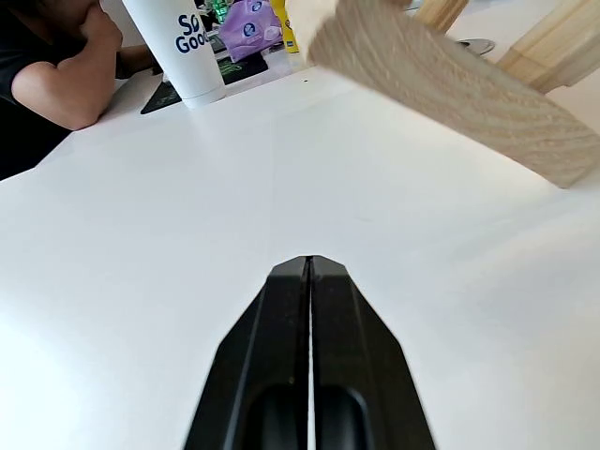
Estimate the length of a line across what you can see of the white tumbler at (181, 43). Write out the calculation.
Actual size ≈ 7.4 cm
Opposite edges: (157, 58), (204, 31)
Apparent size = √((204 − 157)² + (58 − 31)²) = 54 px
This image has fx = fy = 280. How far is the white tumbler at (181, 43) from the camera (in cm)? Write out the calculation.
Distance from the camera = focal length × actual size ÷ apparent size = 280 × 7.4 ÷ 54 = 38.4 cm
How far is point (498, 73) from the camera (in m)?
0.110
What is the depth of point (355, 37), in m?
0.097
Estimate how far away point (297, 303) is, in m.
0.068
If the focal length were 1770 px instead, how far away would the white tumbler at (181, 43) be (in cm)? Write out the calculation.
Distance from the camera = focal length × actual size ÷ apparent size = 1770 × 7.4 ÷ 54 = 242.6 cm
